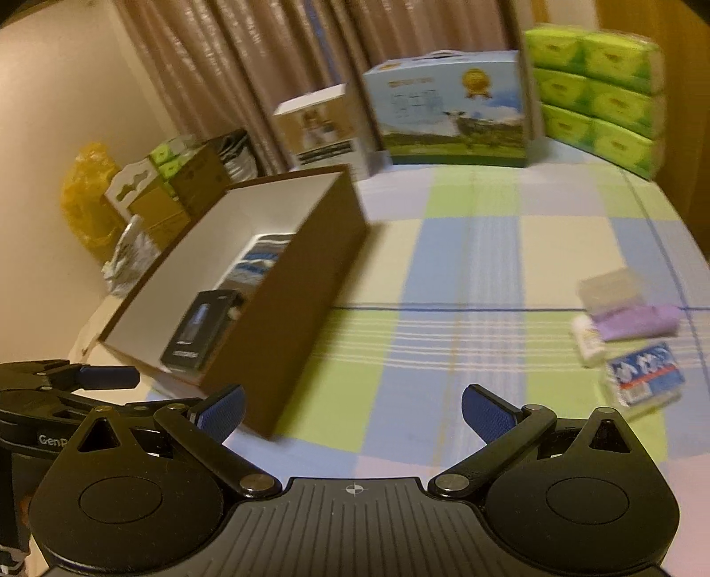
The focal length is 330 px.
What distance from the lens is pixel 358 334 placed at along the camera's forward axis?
37.8 cm

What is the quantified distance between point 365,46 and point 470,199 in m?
1.127

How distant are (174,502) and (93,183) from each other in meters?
1.591

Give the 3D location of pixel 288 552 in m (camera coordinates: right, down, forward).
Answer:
(-0.010, 0.037, 0.039)

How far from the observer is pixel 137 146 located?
1405 millimetres

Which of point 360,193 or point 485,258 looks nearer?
point 485,258

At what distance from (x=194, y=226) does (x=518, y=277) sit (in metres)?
0.473

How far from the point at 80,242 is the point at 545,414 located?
181.4cm

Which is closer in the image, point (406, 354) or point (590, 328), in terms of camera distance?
point (590, 328)

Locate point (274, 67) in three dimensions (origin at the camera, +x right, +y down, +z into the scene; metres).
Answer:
(-0.381, -1.120, 1.229)

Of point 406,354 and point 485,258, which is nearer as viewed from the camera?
point 406,354

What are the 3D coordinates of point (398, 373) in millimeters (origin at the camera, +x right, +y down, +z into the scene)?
(43, 68, 330)

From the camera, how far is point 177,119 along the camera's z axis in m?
1.496

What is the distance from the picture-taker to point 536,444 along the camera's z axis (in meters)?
0.071

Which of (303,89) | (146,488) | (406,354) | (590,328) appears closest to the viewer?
(146,488)

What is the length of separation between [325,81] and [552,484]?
1586 millimetres

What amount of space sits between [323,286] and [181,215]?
95.3 cm

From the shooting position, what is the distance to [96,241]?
46.15 inches

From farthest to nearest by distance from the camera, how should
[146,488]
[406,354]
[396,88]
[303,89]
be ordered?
[303,89], [396,88], [406,354], [146,488]

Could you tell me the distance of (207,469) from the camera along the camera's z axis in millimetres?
61

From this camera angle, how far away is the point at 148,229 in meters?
1.101

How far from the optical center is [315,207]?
360mm

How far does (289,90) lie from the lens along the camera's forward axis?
4.393 feet
